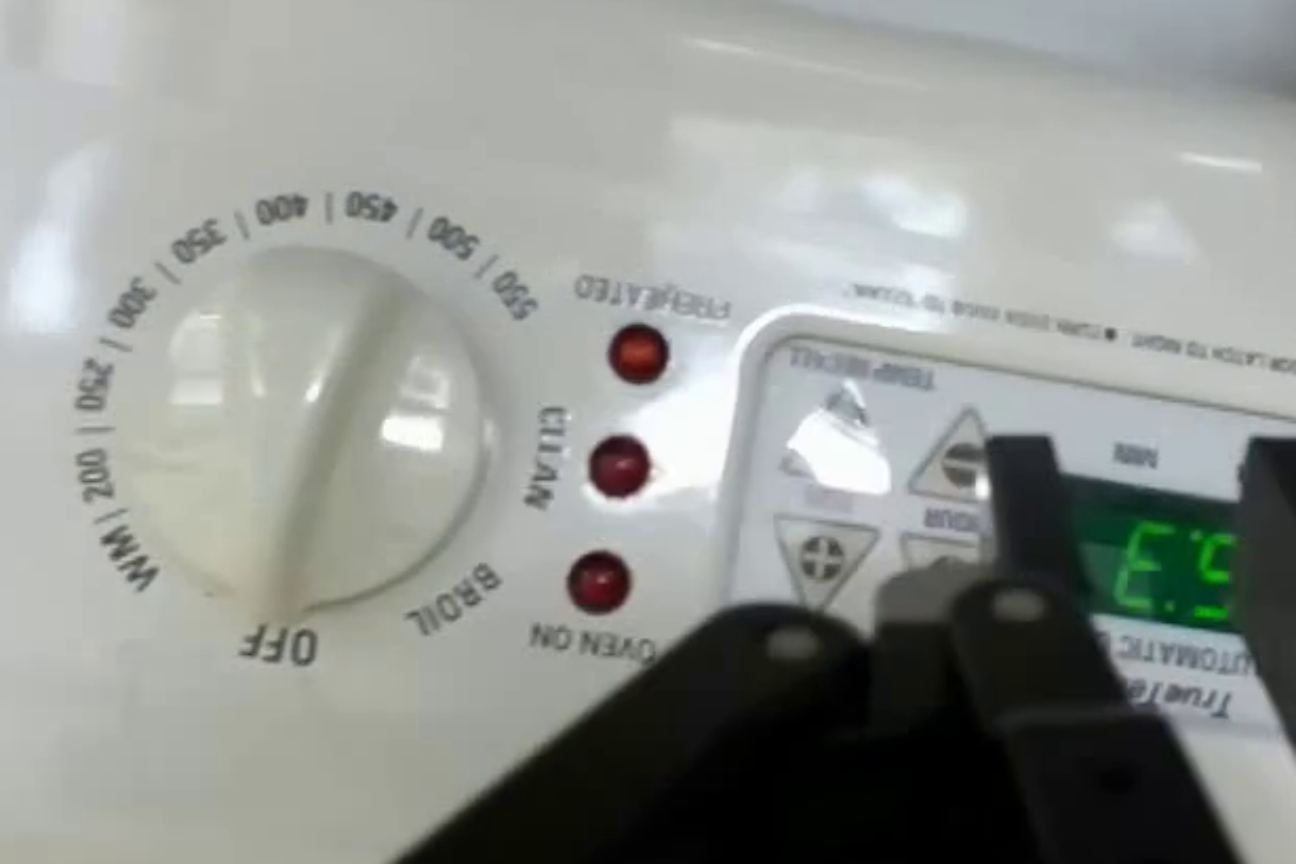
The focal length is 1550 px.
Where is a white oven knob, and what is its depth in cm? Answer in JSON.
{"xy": [300, 456], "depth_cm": 21.4}
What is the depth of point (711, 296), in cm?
24.4
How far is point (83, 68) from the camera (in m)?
0.235
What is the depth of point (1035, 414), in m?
0.251
